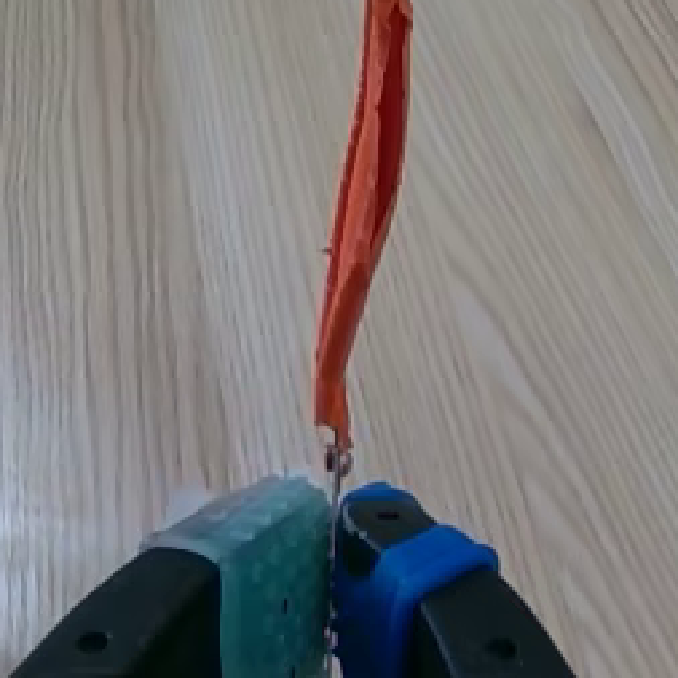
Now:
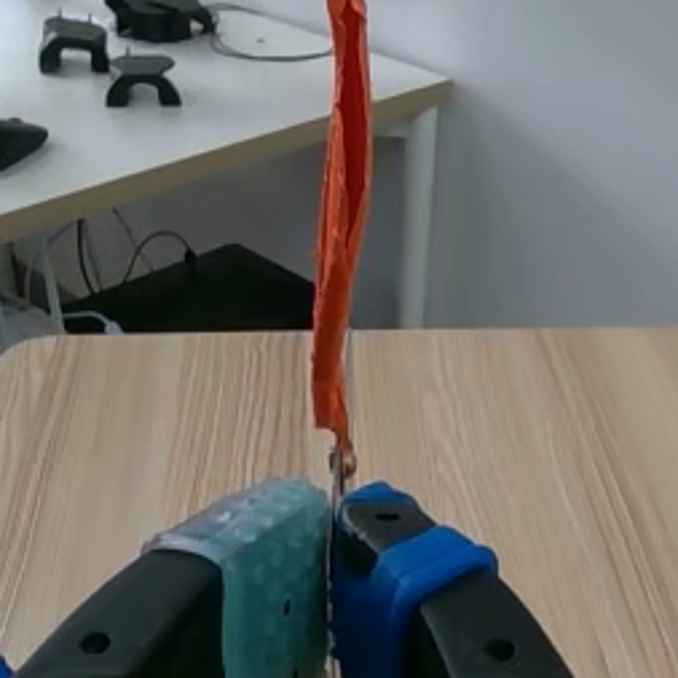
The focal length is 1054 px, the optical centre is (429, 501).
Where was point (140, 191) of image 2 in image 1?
out of view
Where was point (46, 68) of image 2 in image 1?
out of view
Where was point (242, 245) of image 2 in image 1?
out of view
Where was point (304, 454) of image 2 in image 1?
out of view
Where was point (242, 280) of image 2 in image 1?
out of view
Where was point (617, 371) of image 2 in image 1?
out of view
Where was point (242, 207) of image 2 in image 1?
out of view
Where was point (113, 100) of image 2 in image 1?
out of view
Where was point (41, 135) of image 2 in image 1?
out of view
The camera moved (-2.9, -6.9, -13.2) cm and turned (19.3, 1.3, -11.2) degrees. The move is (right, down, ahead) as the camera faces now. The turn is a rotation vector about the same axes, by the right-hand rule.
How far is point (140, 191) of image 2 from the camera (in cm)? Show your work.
Match in image 1: out of view, so can't triangulate
Estimated depth ≈ 98.9 cm
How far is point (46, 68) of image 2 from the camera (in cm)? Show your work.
Match in image 1: out of view, so can't triangulate
Estimated depth ≈ 119.7 cm
